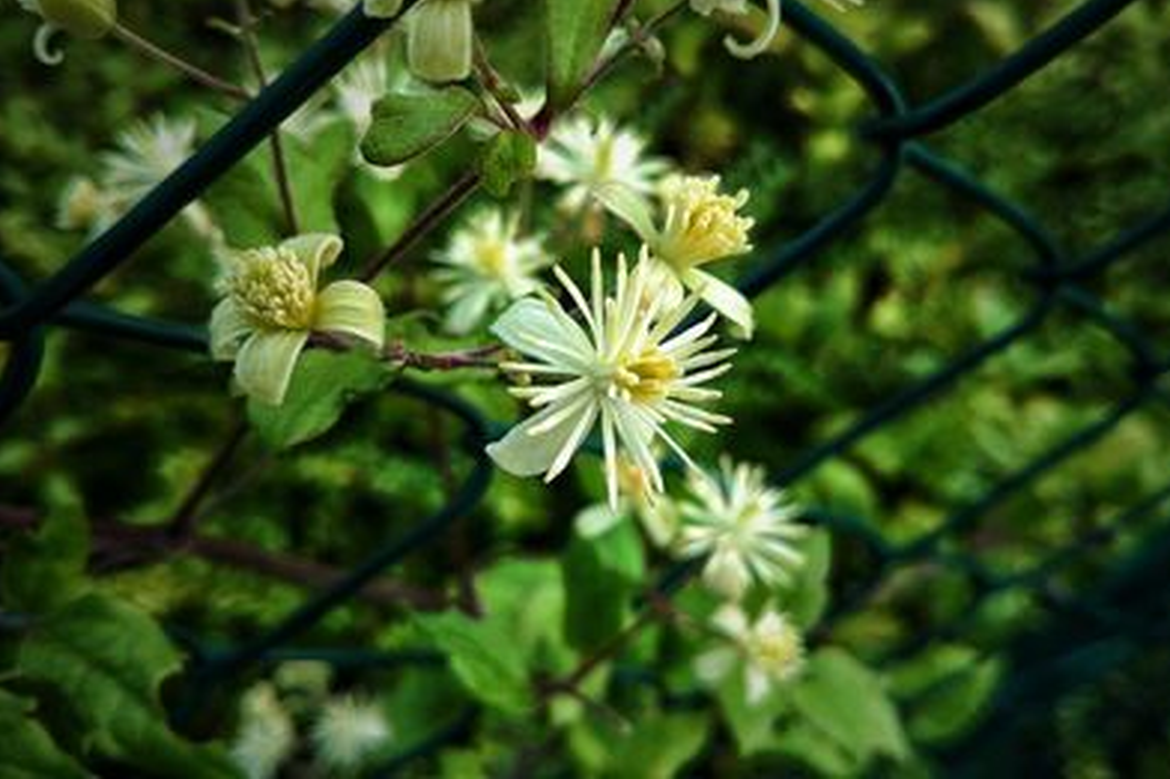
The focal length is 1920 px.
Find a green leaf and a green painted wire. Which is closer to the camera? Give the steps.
Green leaf: pixel (317, 395), depth ≈ 19.4 cm
Green painted wire: pixel (198, 171), depth ≈ 16.2 cm
Depths: 16.2 < 19.4
Closer to the camera: green painted wire
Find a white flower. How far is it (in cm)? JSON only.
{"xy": [607, 374], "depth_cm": 18.2}
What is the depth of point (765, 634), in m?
0.281
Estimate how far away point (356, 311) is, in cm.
17.9
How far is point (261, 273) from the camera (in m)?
0.180
